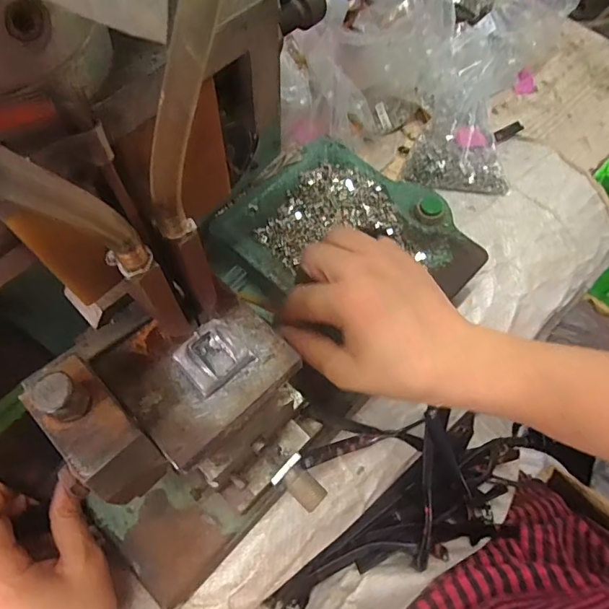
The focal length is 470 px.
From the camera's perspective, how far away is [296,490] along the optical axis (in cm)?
31.7

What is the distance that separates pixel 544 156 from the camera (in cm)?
57.8

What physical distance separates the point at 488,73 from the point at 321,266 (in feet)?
1.402

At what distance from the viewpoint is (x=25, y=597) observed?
28.5cm

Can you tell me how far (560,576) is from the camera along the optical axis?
14.53 inches

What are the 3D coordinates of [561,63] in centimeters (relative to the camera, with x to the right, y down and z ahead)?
(40.2, -37.7, 73.5)

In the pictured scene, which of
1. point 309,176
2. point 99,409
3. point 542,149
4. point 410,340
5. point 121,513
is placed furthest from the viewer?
point 542,149

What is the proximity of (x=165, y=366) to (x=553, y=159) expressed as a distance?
1.782ft

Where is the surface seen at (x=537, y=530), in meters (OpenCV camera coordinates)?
(0.226, 0.220, 0.457)

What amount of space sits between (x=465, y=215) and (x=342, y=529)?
34.8cm

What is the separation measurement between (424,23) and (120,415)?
21.92 inches

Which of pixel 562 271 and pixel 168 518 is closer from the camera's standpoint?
pixel 168 518

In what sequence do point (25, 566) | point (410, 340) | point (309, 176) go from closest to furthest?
point (410, 340)
point (25, 566)
point (309, 176)

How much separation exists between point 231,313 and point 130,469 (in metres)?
0.090

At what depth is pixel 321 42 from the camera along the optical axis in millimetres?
483

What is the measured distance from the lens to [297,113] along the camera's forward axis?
509mm

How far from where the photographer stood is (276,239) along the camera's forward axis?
41.6cm

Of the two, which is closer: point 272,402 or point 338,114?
point 272,402

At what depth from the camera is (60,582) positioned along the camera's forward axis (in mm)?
299

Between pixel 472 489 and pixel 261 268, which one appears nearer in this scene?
pixel 261 268

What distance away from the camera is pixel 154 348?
0.806 ft

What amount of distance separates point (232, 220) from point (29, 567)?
11.49 inches

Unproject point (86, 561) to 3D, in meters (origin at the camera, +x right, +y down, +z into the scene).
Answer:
(-0.145, 0.170, 0.313)
